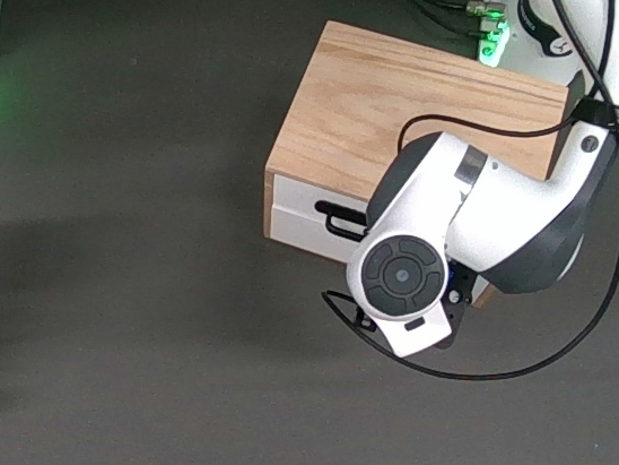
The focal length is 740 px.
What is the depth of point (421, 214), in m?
0.62
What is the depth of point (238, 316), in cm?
111.3
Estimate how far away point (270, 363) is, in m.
1.09
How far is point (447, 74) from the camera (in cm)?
99.5
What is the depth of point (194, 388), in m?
1.08
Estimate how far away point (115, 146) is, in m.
1.23
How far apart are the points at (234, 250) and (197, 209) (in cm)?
9.6
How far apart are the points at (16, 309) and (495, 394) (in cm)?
72.2
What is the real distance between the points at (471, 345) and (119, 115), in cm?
67.9
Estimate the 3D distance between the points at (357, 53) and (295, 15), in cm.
33.0
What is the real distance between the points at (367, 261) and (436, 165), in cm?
10.4
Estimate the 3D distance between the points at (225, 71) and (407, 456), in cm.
70.1
